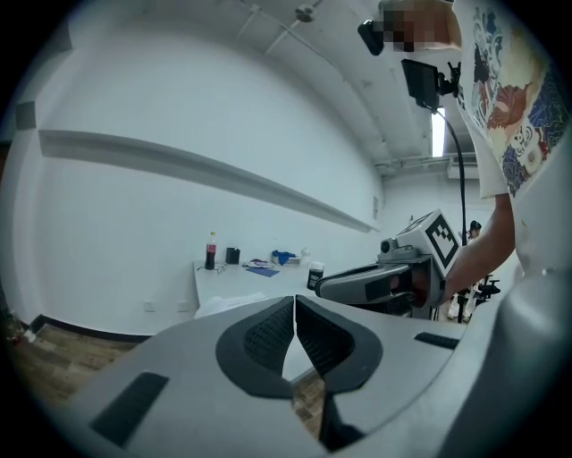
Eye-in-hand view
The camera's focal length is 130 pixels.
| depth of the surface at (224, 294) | 0.52 m |
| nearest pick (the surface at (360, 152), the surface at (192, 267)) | The surface at (192, 267) |
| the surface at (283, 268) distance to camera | 1.14 m |
